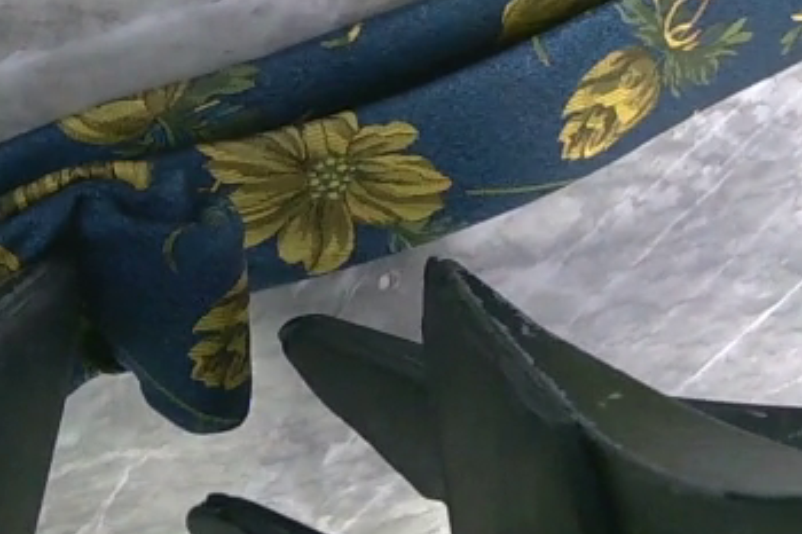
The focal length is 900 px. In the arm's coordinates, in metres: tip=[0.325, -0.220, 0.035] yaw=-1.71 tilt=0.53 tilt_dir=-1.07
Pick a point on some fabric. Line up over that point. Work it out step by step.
Fabric: at (317, 159)
Spot straight below the gripper: (245, 272)
Error right in the picture ≈ 0.019 m
Error up in the picture ≈ 0.011 m
Picture right, in the arm's axes = (cos(yaw), sin(yaw)) = (cos(-1.71), sin(-1.71)) = (-0.139, -0.990)
Picture up, in the arm's axes = (-sin(yaw), cos(yaw)) = (0.990, -0.139)
Move = error right × picture right + error up × picture up = 0.019 × (-0.139, -0.990) + 0.011 × (0.990, -0.139) = (0.008, -0.020) m
Target = tip + move = (0.325, -0.220) + (0.008, -0.020) = (0.333, -0.240) m
Length of the move = √(0.008² + (-0.020)²) = 0.022 m
Lined up already (within 0.02 m)? 0.022 ≥ 0.02, so no
